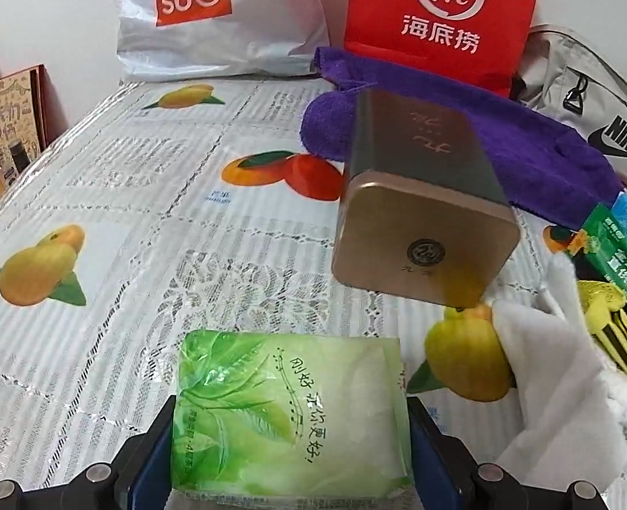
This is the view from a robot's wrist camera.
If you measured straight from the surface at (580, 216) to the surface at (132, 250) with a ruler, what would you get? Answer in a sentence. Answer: In the real scene, the surface at (580, 216) and the surface at (132, 250) are separated by 0.343 meters, point to point.
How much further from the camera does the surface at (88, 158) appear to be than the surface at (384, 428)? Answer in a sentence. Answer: Compared with the surface at (384, 428), the surface at (88, 158) is farther from the lens by 0.152 meters.
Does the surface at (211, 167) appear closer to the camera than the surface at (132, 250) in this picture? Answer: No.
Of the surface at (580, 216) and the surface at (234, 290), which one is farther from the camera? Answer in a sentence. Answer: In terms of distance to the camera, between the surface at (234, 290) and the surface at (580, 216) the larger belongs to the surface at (580, 216).
